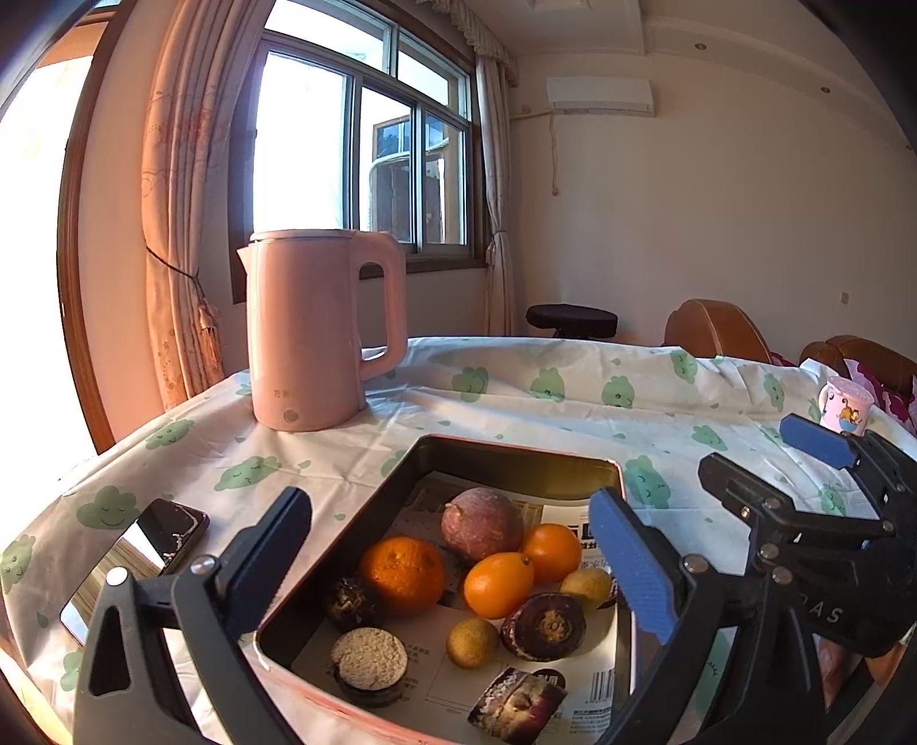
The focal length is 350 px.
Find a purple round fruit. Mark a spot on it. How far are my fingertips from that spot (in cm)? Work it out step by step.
Where the fingertips would meet: pixel (448, 483), depth: about 13.1 cm
Purple round fruit: pixel (482, 524), depth: about 17.9 cm
Ahead = object depth - fingertip depth = 17.9 - 13.1 = 4.8 cm
Right of the fingertips: about 1.8 cm
Down from the fingertips: about 3.6 cm
Distance = sqrt(ahead^2 + right^2 + down^2) = sqrt(4.8^2 + 1.8^2 + 3.6^2) = 6.3 cm
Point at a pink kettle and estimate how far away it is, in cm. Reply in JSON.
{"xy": [307, 363], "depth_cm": 34.2}
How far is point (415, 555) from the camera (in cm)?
16.4
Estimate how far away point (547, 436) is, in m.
0.34
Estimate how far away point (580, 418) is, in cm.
37.7
